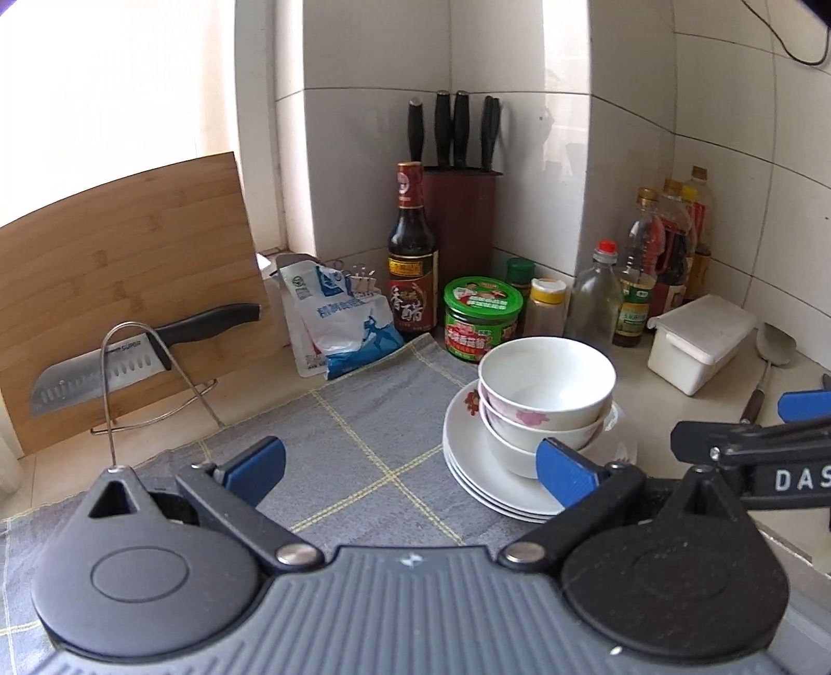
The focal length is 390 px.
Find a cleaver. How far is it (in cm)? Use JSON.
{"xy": [79, 376], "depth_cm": 29.4}
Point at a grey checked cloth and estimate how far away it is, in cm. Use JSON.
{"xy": [367, 476], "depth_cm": 34.4}
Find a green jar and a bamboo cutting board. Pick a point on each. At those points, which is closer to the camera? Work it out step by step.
Green jar: at (483, 306), depth ≈ 47.3 cm
Bamboo cutting board: at (157, 247), depth ≈ 34.5 cm
Compare the depths: 34.5 < 47.3
Answer: bamboo cutting board
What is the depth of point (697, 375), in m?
0.400
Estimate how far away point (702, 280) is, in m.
0.612
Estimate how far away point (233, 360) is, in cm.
40.2
